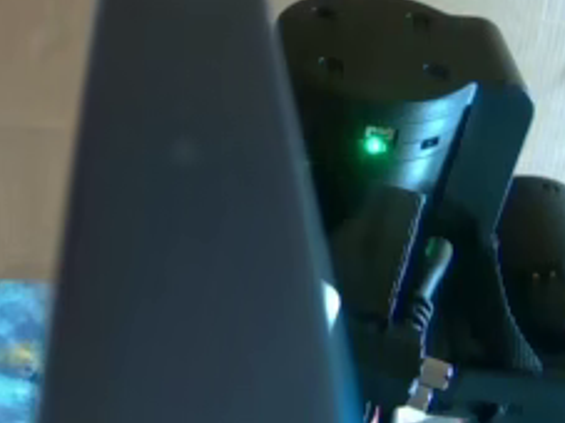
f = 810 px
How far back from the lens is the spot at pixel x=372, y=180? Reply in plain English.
The spot at pixel x=372, y=180 has a depth from the camera of 0.226 m.
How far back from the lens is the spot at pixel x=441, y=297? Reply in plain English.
The spot at pixel x=441, y=297 has a depth from the camera of 0.269 m.
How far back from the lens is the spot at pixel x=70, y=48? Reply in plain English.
The spot at pixel x=70, y=48 has a depth from the camera of 0.916 m.
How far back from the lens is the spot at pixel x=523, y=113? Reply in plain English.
The spot at pixel x=523, y=113 has a depth from the camera of 0.235 m.
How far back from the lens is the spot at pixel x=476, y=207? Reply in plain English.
The spot at pixel x=476, y=207 has a depth from the camera of 0.254 m.
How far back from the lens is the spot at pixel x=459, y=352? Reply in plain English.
The spot at pixel x=459, y=352 has a depth from the camera of 0.270 m.
